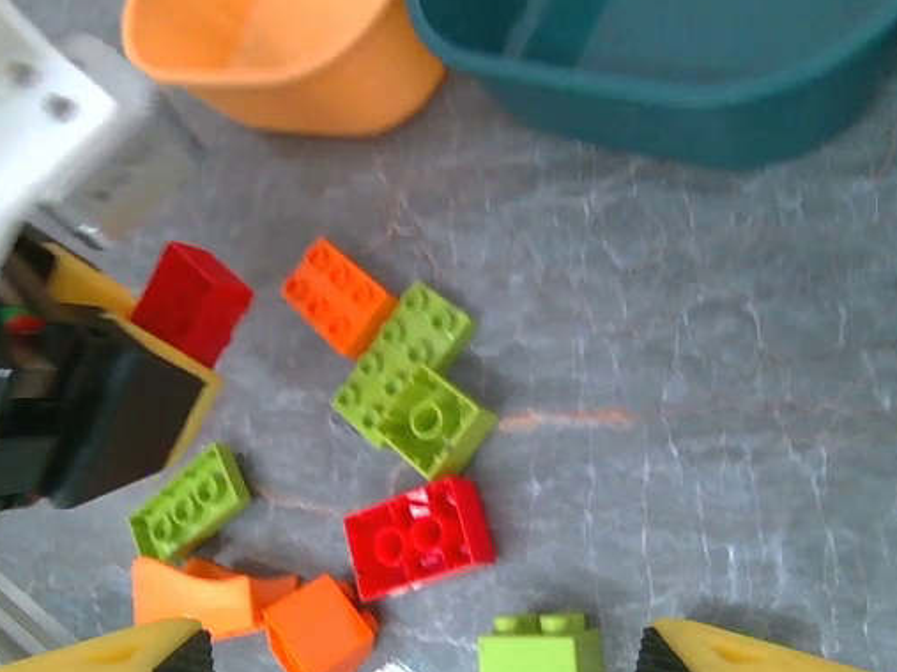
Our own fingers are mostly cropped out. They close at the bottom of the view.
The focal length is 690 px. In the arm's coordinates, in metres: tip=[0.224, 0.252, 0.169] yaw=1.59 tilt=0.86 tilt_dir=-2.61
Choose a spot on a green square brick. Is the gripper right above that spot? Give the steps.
Green square brick: at (427, 329)
Spot straight below the gripper: (660, 609)
Offset right in the image ≈ -0.078 m
Offset up in the image ≈ 0.106 m
Image right, in the arm's axes = (cos(yaw), sin(yaw)) = (cos(1.59), sin(1.59)) = (-0.019, 1.000)
Image up, in the arm's axes = (-sin(yaw), cos(yaw)) = (-1.000, -0.019)
Move = offset right * image right + offset up * image up = -0.078 * (-0.019, 1.000) + 0.106 * (-1.000, -0.019) = (-0.105, -0.080) m
Target = tip + move = (0.224, 0.252) + (-0.105, -0.080) = (0.119, 0.172) m
Distance to move = sqrt((-0.105)^2 + (-0.080)^2) = 0.132 m
Lined up (within 0.02 m)? 0.132 >= 0.02, so no
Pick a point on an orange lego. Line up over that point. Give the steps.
Orange lego: at (329, 290)
Spot straight below the gripper: (660, 609)
Offset right in the image ≈ -0.120 m
Offset up in the image ≈ 0.128 m
Image right, in the arm's axes = (cos(yaw), sin(yaw)) = (cos(1.59), sin(1.59)) = (-0.019, 1.000)
Image up, in the arm's axes = (-sin(yaw), cos(yaw)) = (-1.000, -0.019)
Move = offset right * image right + offset up * image up = -0.120 * (-0.019, 1.000) + 0.128 * (-1.000, -0.019) = (-0.126, -0.122) m
Target = tip + move = (0.224, 0.252) + (-0.126, -0.122) = (0.098, 0.130) m
Distance to move = sqrt((-0.126)^2 + (-0.122)^2) = 0.175 m
Lined up before moving (within 0.02 m)? 0.175 >= 0.02, so no
